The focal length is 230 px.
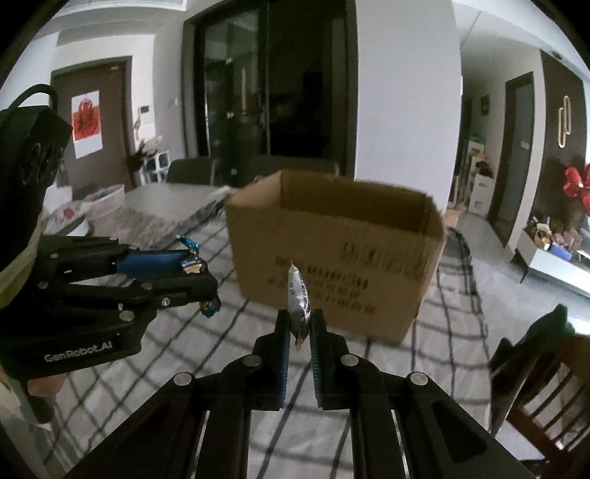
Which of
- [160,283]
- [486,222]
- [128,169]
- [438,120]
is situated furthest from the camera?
[486,222]

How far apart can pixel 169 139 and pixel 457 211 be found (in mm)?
2675

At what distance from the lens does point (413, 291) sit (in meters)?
0.194

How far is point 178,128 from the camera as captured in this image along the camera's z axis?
5.905 ft

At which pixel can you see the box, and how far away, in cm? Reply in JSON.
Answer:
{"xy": [333, 251], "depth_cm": 21.4}

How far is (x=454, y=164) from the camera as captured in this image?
101.8cm

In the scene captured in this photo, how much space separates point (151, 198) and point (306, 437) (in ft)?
3.176

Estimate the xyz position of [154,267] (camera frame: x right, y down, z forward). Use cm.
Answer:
(-9.6, 1.8, 13.4)

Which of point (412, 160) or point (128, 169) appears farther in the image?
point (128, 169)

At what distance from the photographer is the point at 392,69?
3.040ft

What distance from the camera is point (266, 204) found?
13.21 inches

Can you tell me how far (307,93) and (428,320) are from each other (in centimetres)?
162.2

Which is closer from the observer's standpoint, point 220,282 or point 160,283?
point 160,283

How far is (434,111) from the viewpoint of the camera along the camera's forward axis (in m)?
0.941

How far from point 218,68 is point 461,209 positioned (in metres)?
2.338

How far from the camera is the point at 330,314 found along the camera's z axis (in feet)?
0.855

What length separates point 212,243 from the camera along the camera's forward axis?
1.520 ft

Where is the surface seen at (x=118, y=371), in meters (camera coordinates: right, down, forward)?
(-0.229, 0.163, 0.190)
